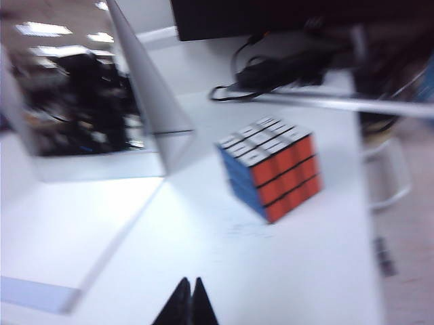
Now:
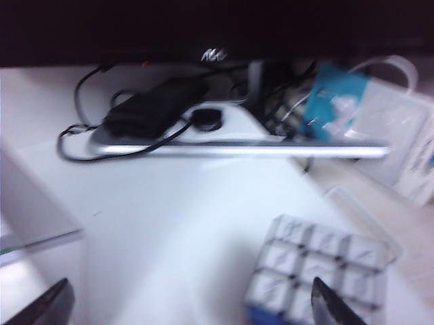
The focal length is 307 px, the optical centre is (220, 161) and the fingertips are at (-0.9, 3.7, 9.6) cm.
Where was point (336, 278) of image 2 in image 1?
[265, 141]
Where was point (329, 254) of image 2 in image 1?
[275, 132]
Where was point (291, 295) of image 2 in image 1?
[236, 143]
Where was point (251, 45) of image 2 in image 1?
[343, 13]
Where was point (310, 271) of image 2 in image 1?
[255, 136]
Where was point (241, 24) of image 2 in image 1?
out of view
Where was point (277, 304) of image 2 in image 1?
[227, 145]
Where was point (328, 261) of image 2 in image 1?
[271, 134]
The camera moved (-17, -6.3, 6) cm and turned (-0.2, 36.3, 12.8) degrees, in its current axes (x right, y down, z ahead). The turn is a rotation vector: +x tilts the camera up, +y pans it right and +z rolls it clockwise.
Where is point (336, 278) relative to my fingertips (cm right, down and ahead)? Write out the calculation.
In image 1: (265, 141)
Lens distortion: small
With the camera's turn undone = (265, 141) rotated by (0.2, -36.3, -12.8) degrees = (52, 151)
Shift in x = 52 - 336 = -284 px
Pixels from centre = 52 - 220 = -168 px
Depth = (focal length * move right - pixels from centre * move ahead) / shift = (307 * (-17) - (-168) * 6) / (-284) = (-5219 - (-1008)) / (-284) = -4211 / (-284) = 14.8 cm
Right of the camera = (x - centre x) * depth / focal length = (336 - 220) * 14.8 / 307 = 5.6 cm
Down from the camera = (y - centre y) * depth / focal length = (278 - 161) * 14.8 / 307 = 5.6 cm
Offset = (right, down, depth) - fingertips = (5.6, 5.6, 14.8) - (-0.9, 3.7, 9.6) = (6.5, 1.9, 5.2) cm
Between the fingers? no
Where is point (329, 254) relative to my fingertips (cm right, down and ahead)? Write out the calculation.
In image 1: (275, 132)
Lens distortion: small
With the camera's turn undone = (275, 132) rotated by (0.2, -36.3, -12.8) degrees = (62, 139)
Shift in x = 62 - 329 = -267 px
Pixels from centre = 62 - 220 = -158 px
Depth = (focal length * move right - pixels from centre * move ahead) / shift = (307 * (-17) - (-158) * 6) / (-267) = (-5219 - (-948)) / (-267) = -4271 / (-267) = 16.0 cm
Right of the camera = (x - centre x) * depth / focal length = (329 - 220) * 16.0 / 307 = 5.7 cm
Down from the camera = (y - centre y) * depth / focal length = (254 - 161) * 16.0 / 307 = 4.8 cm
Offset = (right, down, depth) - fingertips = (5.7, 4.8, 16.0) - (-0.9, 3.7, 9.6) = (6.6, 1.1, 6.4) cm
Between the fingers? no
